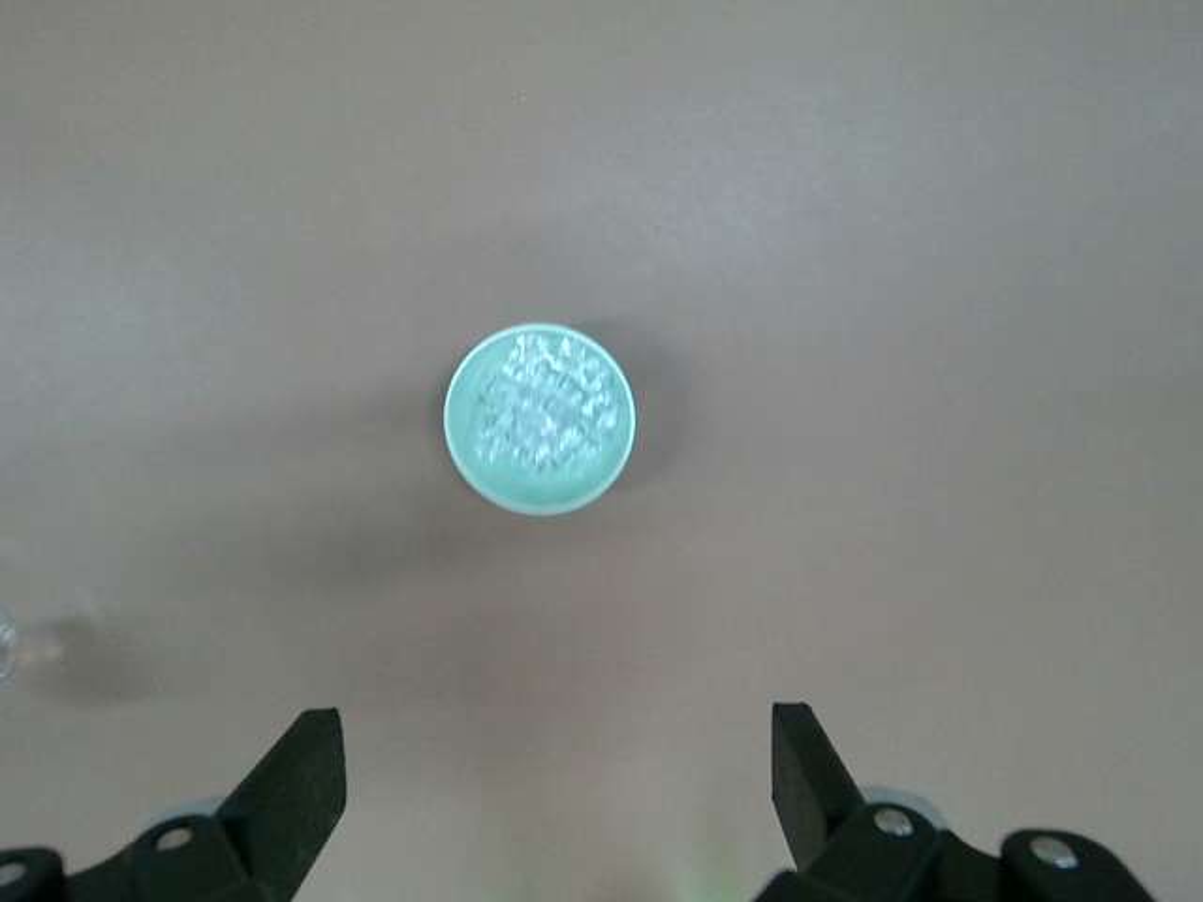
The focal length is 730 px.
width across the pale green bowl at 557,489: 13.4cm
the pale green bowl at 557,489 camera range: 53.7cm
